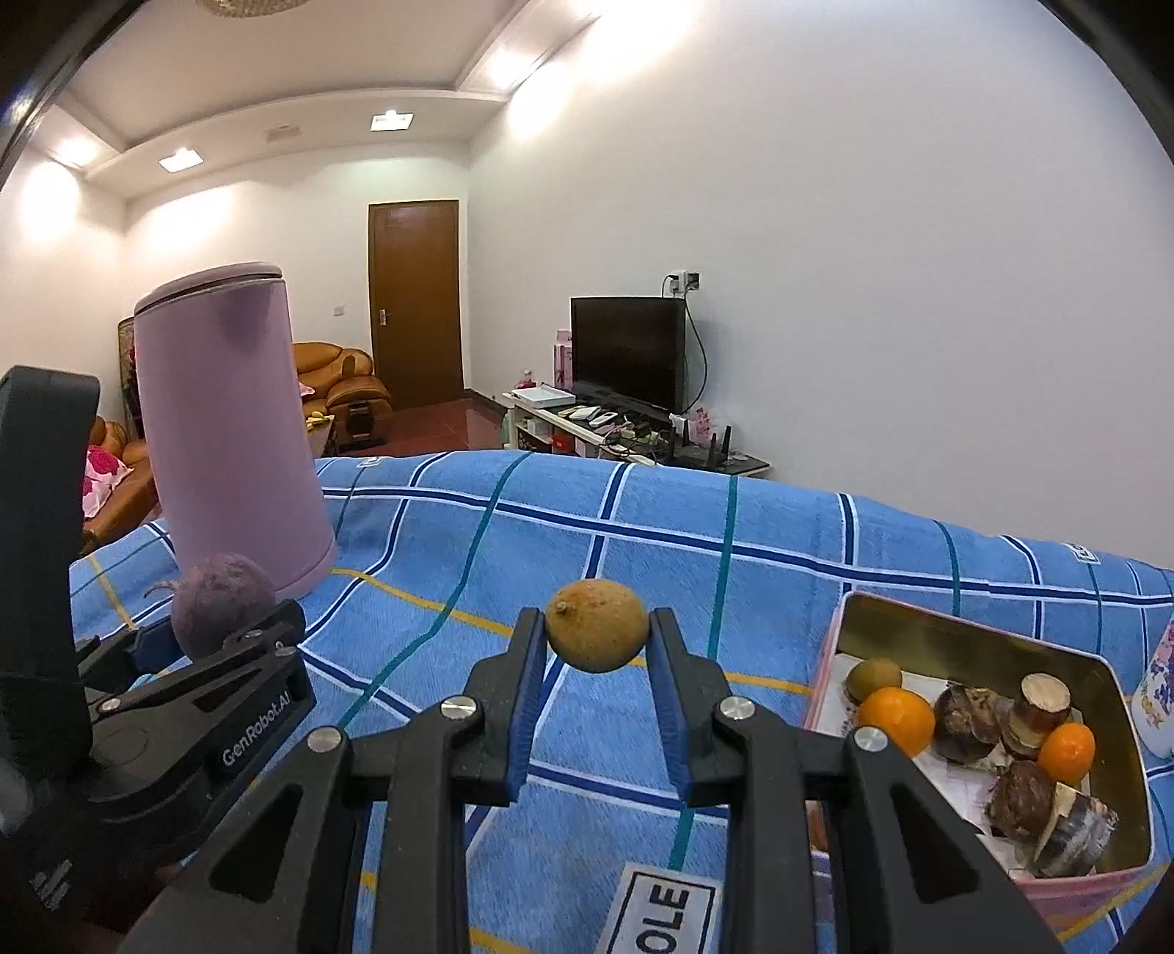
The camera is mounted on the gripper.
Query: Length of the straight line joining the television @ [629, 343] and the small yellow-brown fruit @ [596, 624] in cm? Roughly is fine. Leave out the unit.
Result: 184
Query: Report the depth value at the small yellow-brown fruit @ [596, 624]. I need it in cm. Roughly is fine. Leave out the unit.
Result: 11
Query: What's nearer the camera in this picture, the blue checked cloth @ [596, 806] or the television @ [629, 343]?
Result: blue checked cloth
